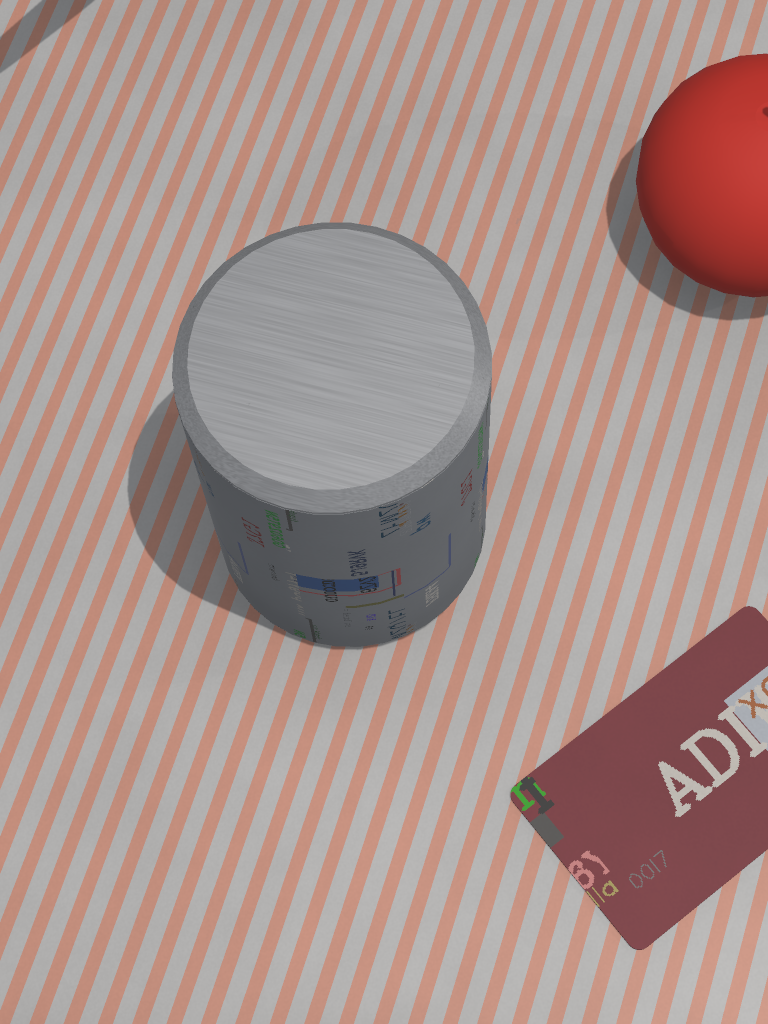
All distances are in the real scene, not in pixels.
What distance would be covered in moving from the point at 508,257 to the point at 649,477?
0.262 feet

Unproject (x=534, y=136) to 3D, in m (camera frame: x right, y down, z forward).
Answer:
(0.045, -0.113, 0.611)

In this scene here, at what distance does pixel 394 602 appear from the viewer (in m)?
0.52

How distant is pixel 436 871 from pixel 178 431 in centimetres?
14.6

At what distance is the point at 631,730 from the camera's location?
21.42 inches

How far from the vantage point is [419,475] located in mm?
457

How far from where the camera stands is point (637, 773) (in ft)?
1.77

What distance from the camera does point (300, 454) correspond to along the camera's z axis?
457 millimetres

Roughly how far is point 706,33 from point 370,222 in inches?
4.76

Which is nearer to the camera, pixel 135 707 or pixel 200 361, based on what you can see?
pixel 200 361

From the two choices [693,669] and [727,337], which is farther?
[727,337]

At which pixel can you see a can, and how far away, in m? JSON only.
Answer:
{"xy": [339, 428], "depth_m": 0.459}

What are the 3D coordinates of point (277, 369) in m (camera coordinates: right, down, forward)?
(-0.024, -0.033, 0.465)

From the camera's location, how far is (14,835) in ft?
1.77

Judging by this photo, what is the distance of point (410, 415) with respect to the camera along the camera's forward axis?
460 millimetres

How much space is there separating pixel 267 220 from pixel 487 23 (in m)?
0.10

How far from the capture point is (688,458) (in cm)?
57.2

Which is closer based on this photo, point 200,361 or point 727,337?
point 200,361
